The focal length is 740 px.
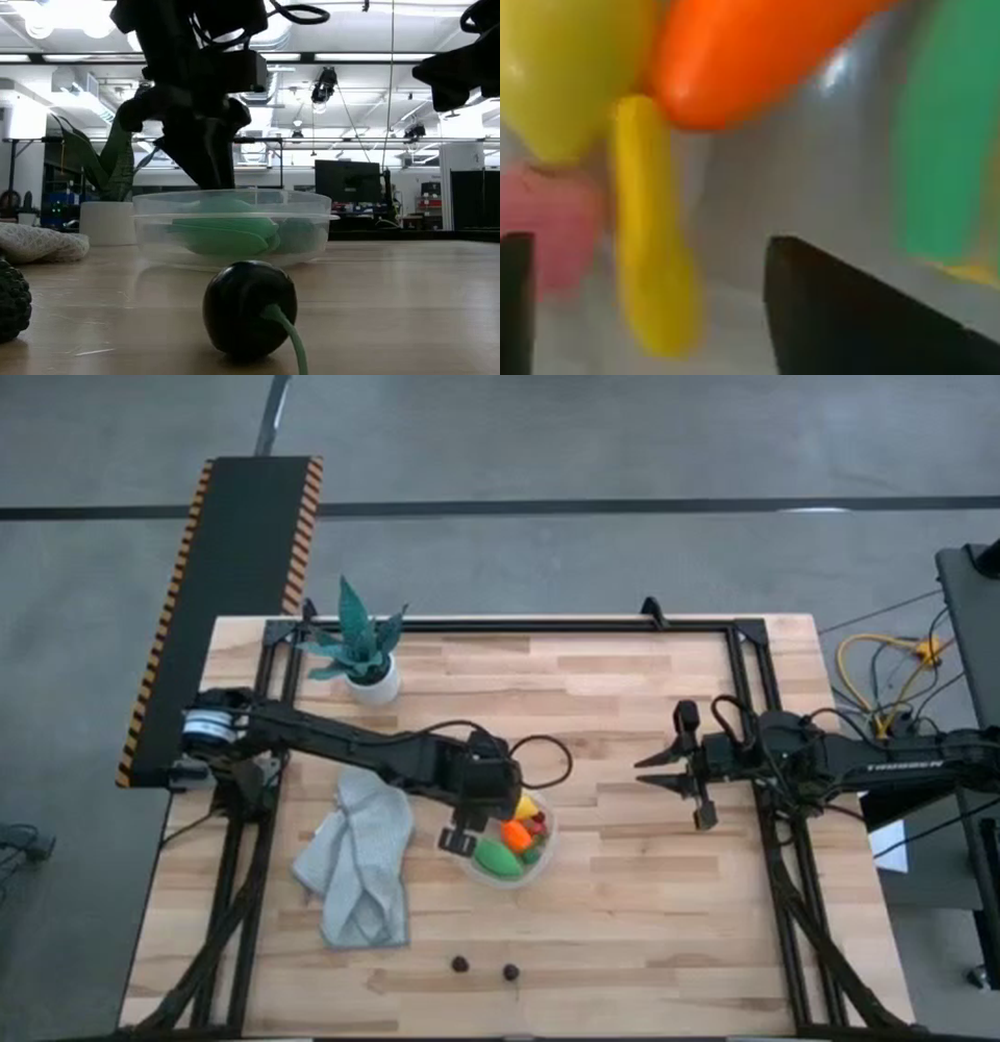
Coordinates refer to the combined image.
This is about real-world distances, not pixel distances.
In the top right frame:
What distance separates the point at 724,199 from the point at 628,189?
0.046 meters

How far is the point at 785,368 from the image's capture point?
0.342 feet

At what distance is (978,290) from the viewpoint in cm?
21.1

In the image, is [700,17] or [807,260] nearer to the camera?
[807,260]

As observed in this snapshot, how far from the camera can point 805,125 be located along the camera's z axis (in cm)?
20.8

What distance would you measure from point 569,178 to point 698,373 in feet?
0.231

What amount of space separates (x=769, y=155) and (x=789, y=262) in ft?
0.362

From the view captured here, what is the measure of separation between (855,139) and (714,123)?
0.054 metres

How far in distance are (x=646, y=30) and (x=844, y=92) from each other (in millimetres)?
65

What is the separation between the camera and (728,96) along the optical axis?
0.162 meters

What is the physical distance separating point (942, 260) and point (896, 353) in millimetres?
97

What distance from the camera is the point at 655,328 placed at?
18.2 centimetres

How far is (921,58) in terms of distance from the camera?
0.566 feet

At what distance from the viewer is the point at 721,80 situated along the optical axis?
0.160 metres

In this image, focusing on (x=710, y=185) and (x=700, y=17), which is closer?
(x=700, y=17)

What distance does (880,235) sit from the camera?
21.0 centimetres

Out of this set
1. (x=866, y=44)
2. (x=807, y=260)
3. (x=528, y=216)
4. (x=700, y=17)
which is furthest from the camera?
(x=866, y=44)

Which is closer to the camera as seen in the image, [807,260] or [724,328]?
[807,260]

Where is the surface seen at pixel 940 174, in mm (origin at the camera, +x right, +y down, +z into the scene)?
(38, -3, 165)

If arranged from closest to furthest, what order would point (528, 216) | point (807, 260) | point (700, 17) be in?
point (807, 260), point (700, 17), point (528, 216)

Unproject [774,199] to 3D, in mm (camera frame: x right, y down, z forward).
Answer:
(6, 3, 209)

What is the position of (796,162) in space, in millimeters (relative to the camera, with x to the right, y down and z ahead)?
(12, -7, 209)

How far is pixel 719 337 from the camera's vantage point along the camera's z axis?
0.697 ft
